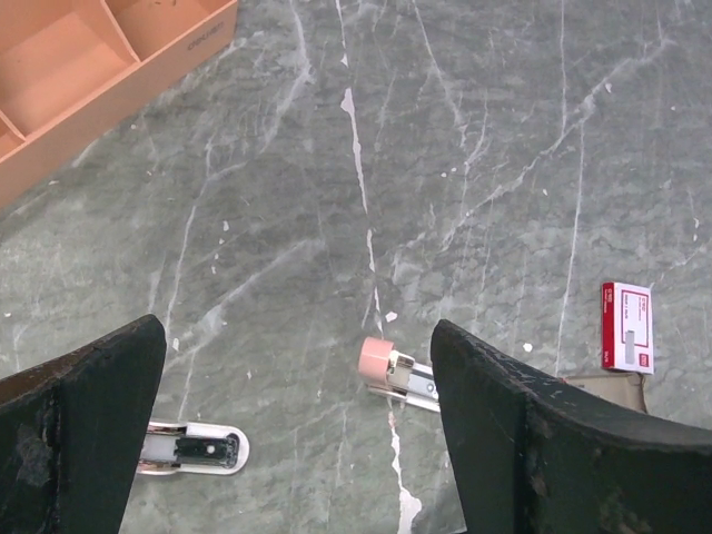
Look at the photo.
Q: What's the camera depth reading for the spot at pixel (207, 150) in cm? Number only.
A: 32.0
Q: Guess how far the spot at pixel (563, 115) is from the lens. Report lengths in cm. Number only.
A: 43.7
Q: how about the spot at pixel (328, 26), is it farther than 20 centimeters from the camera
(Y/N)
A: Y
